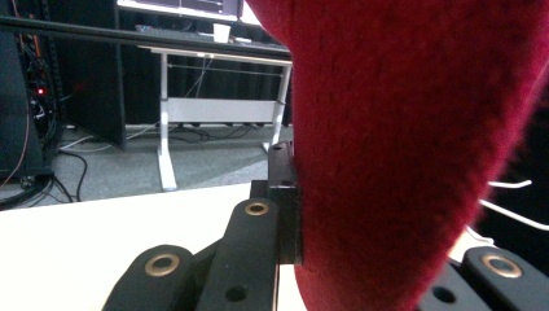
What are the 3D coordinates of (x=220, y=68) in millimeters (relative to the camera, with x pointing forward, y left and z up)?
(1738, 333, 543)

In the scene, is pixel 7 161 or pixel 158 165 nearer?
pixel 7 161

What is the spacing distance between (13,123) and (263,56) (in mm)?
1046

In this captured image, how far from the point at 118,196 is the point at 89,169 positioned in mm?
308

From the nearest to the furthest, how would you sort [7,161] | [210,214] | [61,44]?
1. [210,214]
2. [7,161]
3. [61,44]

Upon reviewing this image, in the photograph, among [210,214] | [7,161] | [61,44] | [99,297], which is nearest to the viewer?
[99,297]

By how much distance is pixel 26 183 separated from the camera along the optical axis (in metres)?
1.282

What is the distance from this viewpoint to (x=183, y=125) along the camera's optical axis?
2120mm

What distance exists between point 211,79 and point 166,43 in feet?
2.696

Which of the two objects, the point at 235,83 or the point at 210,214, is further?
the point at 235,83

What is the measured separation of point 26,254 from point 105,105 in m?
1.312

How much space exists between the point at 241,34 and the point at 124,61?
727mm

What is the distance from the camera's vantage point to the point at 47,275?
1.088ft

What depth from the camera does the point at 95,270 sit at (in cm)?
34.8

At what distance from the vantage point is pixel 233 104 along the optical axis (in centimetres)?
173.0

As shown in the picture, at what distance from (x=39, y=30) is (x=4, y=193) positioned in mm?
839

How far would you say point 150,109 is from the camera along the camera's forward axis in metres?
1.886

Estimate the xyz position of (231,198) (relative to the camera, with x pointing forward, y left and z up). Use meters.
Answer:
(0.527, 0.081, -0.081)

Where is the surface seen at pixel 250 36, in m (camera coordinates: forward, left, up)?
(1.670, 0.143, 0.707)

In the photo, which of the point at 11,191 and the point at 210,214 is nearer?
the point at 210,214

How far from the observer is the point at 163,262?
0.202 ft

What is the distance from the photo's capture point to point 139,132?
6.149 feet

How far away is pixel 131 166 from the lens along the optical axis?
1.573m
